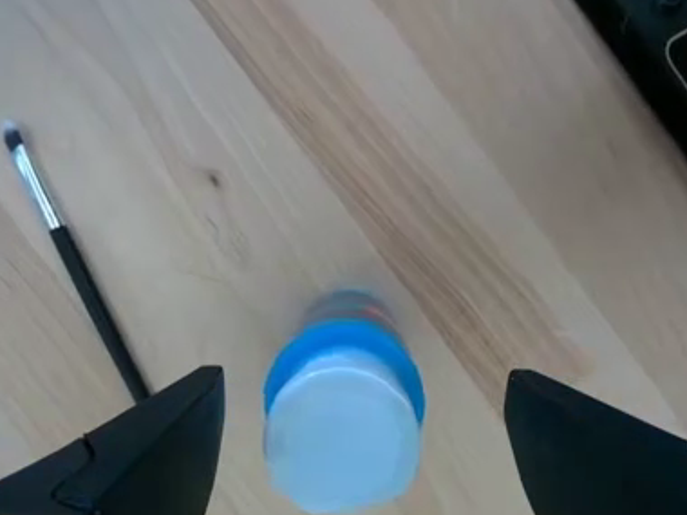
(1) Suppose the white cap at (342, 432) and the thin dark-handled paintbrush switched positions. On which side of the thin dark-handled paintbrush would the white cap at (342, 432) then be, left or right?
Solution: left
(2) With the camera turned upside down around its lens axis, which side of the white cap at (342, 432) would the thin dark-handled paintbrush be on, right or left?
Solution: right
(3) Counting pixel rows from the top of the image, which of the white cap at (342, 432) or the thin dark-handled paintbrush has the lower row index?
Solution: the thin dark-handled paintbrush
(4) If you swept your eyes up from the bottom edge of the picture, which of the white cap at (342, 432) or the thin dark-handled paintbrush would you come to first?
Solution: the white cap
